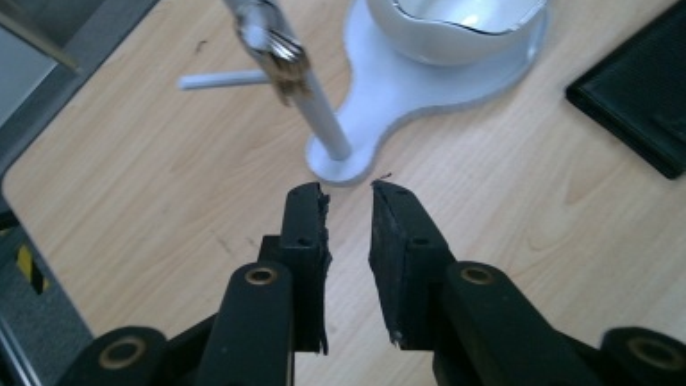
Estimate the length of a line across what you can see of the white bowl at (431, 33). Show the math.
Real size ≈ 10.6 cm
Edge pixels: (376, 22), (535, 22)
Size in the image = 535 − 376 = 159 px
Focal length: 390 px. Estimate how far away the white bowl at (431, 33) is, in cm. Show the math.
Distance = focal length × real size / size in the image = 390 × 10.6 / 159 = 26.0 cm
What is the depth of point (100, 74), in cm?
45.4
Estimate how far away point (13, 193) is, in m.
0.442
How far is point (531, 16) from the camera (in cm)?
25.2
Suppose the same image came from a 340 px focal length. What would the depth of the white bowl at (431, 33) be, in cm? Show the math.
Distance = focal length × real size / size in the image = 340 × 10.6 / 159 = 22.7 cm
